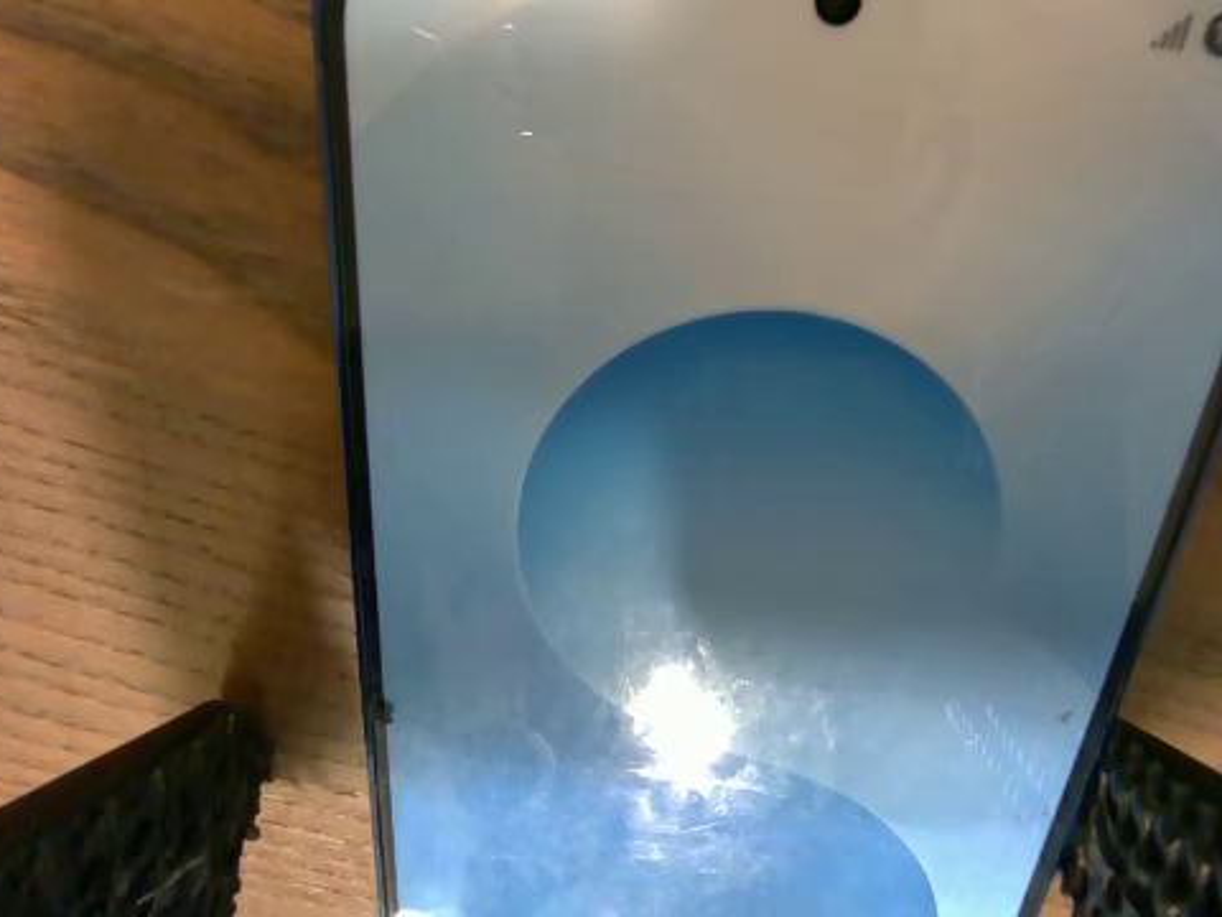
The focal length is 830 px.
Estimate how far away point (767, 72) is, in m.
0.060
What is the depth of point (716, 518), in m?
0.075
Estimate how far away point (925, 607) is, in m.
0.078
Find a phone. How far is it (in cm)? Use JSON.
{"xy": [810, 266], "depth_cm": 6.6}
